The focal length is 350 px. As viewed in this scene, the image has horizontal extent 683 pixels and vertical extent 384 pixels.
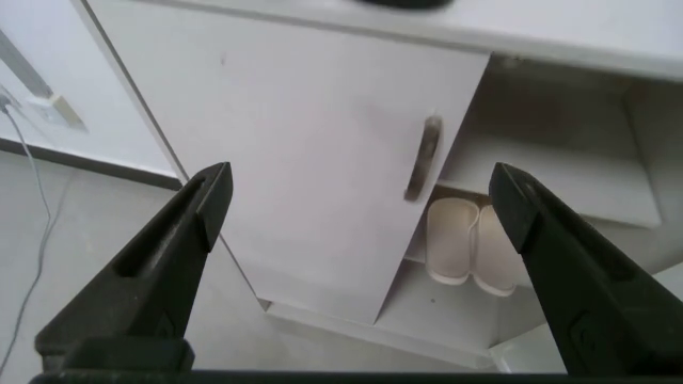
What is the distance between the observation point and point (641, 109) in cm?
43.5

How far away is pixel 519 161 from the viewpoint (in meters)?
0.435

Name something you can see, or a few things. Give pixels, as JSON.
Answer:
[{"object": "door handle", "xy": [425, 158]}]
